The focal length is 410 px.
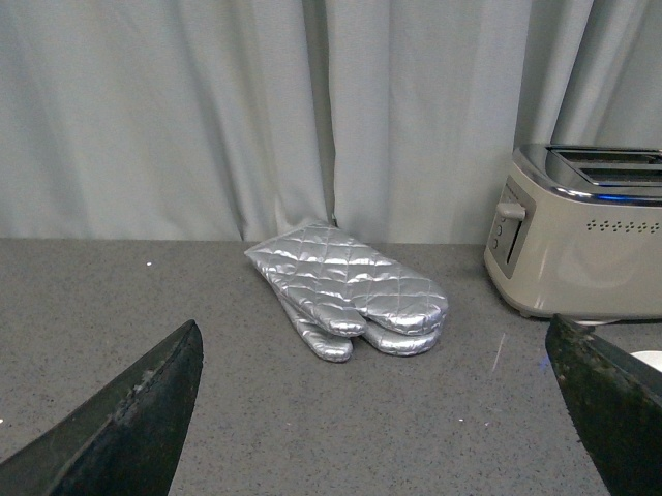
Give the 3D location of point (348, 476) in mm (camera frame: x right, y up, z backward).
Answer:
(15, -190, -350)

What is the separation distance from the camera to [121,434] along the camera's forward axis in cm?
6.7

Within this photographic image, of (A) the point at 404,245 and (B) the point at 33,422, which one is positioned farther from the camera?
(A) the point at 404,245

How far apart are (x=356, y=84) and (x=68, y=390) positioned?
1.567 feet

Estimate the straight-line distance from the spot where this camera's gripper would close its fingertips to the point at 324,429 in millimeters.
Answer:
324

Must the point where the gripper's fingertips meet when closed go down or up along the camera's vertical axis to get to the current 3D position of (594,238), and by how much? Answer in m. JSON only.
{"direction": "up", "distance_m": 0.036}

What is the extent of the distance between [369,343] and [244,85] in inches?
14.92

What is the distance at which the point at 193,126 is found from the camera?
22.52 inches

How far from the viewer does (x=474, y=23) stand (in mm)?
501

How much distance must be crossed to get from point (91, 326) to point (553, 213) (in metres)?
0.55

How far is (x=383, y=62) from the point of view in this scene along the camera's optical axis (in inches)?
20.31

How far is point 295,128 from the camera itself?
56.7cm

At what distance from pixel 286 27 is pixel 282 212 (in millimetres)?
266

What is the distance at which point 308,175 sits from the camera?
61.4 cm

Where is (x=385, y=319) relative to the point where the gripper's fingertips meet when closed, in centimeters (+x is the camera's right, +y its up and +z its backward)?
(5.2, -5.7, -37.0)

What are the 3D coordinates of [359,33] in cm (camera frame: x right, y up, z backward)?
(3.5, 26.5, -49.2)

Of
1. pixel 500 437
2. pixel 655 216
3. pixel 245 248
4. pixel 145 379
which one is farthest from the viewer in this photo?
pixel 245 248

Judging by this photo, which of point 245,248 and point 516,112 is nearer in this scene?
point 516,112

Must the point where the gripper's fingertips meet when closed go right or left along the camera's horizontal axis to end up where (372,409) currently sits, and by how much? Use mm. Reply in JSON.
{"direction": "right", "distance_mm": 32}

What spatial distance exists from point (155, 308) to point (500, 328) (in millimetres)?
440

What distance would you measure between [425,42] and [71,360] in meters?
0.56

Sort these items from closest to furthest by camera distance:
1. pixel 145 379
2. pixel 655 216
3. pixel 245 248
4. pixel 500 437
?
pixel 145 379, pixel 500 437, pixel 655 216, pixel 245 248

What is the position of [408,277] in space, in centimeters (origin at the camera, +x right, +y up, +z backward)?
(9.9, -3.0, -52.9)

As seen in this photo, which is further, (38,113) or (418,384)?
(38,113)

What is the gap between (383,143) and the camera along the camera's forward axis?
0.58 meters

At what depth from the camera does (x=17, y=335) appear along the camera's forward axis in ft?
1.59

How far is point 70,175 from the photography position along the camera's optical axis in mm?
616
